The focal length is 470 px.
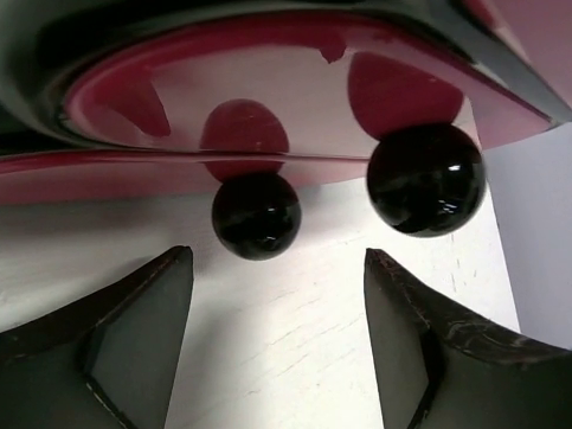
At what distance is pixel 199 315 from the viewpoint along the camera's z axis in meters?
0.174

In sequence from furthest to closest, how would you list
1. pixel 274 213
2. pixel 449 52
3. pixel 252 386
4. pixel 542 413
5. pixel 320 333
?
1. pixel 320 333
2. pixel 252 386
3. pixel 274 213
4. pixel 449 52
5. pixel 542 413

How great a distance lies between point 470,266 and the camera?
1.427 ft

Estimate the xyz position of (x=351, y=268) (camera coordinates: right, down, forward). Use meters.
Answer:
(0.037, 0.031, 0.265)

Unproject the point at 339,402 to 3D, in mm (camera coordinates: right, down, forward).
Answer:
(27, 94, 234)

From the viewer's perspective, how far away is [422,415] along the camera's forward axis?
0.266 feet

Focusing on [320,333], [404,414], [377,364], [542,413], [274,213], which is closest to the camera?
[542,413]

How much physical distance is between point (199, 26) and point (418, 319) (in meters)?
0.064

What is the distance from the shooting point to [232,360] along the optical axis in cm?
18.3

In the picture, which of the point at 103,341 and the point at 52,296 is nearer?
the point at 103,341

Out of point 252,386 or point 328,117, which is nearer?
point 328,117

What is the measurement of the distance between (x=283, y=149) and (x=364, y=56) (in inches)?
2.27

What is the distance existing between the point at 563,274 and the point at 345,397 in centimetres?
43.5

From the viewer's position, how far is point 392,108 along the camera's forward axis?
0.096 metres

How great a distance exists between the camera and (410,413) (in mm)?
87

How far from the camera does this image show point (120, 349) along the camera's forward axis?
0.292ft

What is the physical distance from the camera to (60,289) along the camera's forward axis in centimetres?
13.5

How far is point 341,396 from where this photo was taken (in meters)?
0.236

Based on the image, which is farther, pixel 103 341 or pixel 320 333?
pixel 320 333

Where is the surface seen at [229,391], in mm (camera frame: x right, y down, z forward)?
(-22, 68, 179)

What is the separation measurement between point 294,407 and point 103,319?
0.462 ft

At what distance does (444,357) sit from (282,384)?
0.146 metres

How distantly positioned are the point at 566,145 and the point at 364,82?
0.564m
